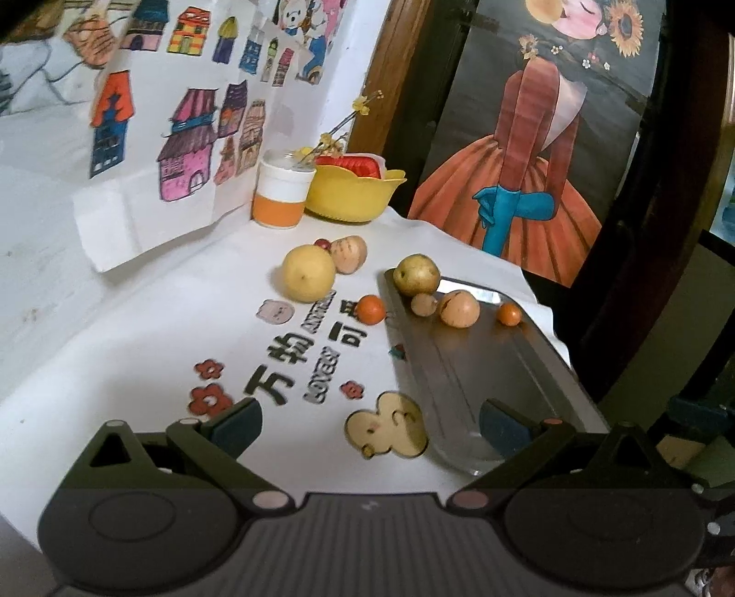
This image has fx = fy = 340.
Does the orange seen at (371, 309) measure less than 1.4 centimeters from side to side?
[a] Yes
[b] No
b
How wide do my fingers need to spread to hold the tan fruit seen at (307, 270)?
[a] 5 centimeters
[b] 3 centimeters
a
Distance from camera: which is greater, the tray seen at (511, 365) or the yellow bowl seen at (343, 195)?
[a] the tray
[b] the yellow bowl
b
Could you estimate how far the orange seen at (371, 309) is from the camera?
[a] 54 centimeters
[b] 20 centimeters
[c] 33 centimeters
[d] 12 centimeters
c
